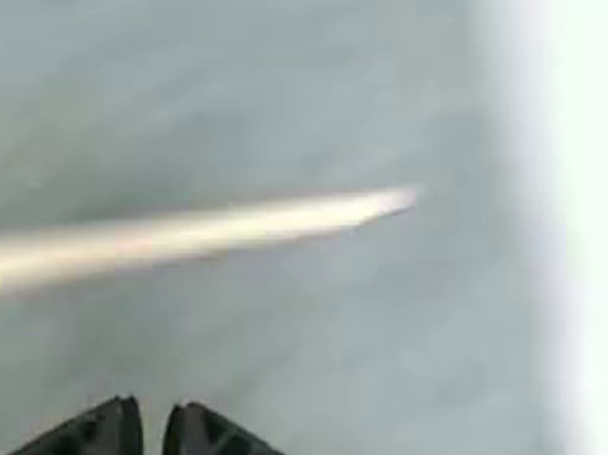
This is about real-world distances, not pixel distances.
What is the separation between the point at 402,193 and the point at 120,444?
0.16 meters

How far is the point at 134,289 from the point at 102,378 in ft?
0.06

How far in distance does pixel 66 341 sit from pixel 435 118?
121 millimetres

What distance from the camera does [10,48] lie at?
7.09 inches

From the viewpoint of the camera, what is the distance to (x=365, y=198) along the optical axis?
0.26 meters

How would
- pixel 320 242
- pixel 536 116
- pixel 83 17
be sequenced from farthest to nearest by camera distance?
pixel 536 116 → pixel 320 242 → pixel 83 17

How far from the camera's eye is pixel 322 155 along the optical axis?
0.24 metres

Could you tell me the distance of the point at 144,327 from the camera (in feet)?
0.68

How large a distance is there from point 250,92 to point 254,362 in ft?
0.19

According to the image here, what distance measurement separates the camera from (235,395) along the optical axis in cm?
22.9

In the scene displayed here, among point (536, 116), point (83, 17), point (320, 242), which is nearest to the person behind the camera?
point (83, 17)

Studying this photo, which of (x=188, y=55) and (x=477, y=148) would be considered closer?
(x=188, y=55)

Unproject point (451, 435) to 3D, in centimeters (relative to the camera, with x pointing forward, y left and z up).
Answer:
(29.0, -3.9, -5.6)

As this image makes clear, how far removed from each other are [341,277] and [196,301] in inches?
1.81

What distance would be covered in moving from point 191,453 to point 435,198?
0.541 ft

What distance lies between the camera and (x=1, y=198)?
0.593 ft

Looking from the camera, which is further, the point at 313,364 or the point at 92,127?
the point at 313,364

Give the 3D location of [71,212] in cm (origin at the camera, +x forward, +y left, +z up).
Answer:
(19.2, 4.3, 0.3)

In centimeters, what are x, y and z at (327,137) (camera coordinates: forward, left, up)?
(24.4, -0.5, 2.1)

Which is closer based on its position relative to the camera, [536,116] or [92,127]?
[92,127]

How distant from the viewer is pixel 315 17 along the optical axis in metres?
0.24

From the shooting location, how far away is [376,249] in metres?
0.26

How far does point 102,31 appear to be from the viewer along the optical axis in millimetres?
195
